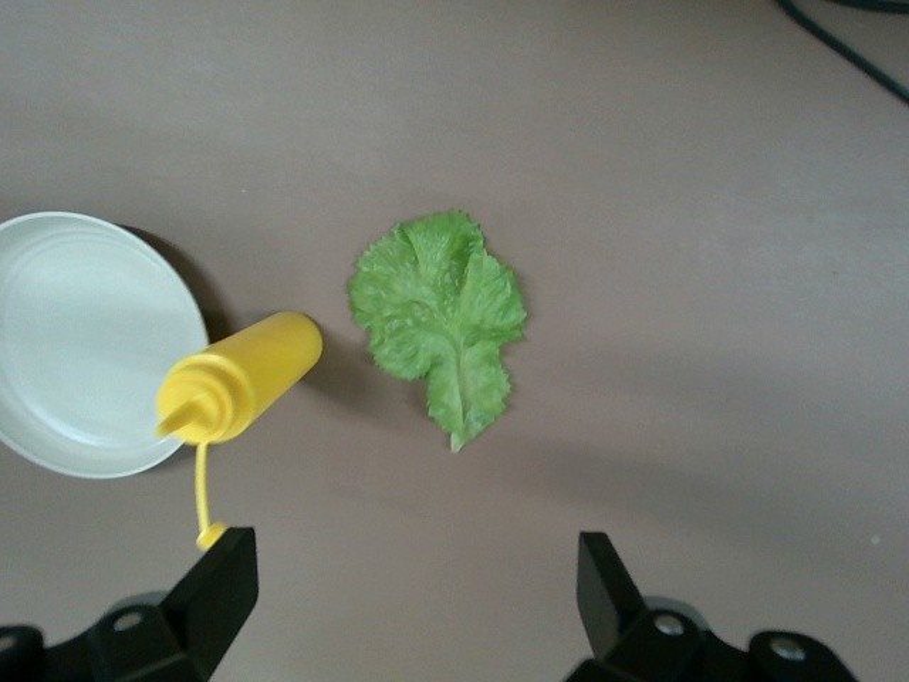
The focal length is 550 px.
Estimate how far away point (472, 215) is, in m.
0.381
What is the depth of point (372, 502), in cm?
43.4
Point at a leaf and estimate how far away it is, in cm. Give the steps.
Location: (441, 320)
Endpoints: (381, 238), (507, 395)
Apparent span = √((507 - 381)² + (395 - 238)²) = 201 px
Actual span ≈ 14.3 cm
Depth = focal length × actual span / apparent span = 550 × 14.3 / 201 = 39.1 cm
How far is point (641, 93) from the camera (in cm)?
35.7
